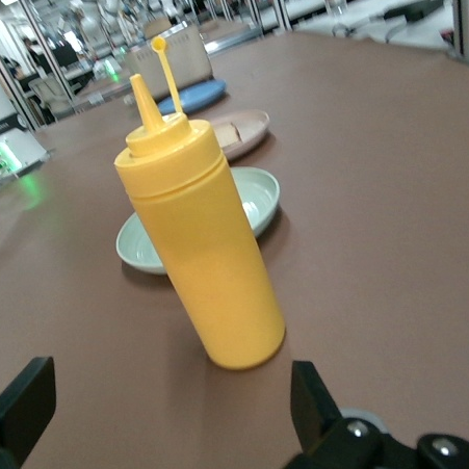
In the end effector's own frame, reaching the bottle at (x=174, y=171) takes a move of 0.1 in to the left, 3.2 in up and 2.0 in forward.
